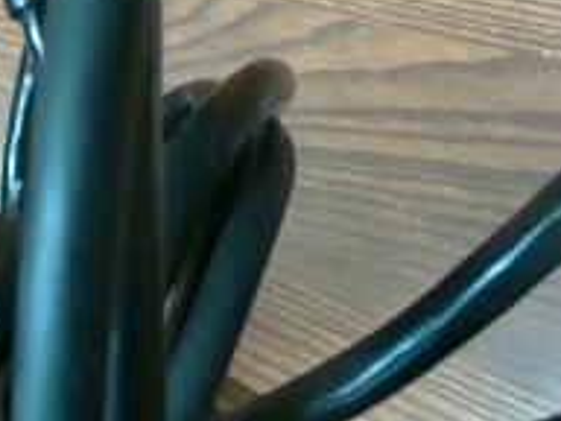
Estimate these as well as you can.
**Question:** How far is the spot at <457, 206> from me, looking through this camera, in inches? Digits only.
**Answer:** 14.9

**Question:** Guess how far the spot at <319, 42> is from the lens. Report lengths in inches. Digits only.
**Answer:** 16.1

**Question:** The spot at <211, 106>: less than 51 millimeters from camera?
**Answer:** No.

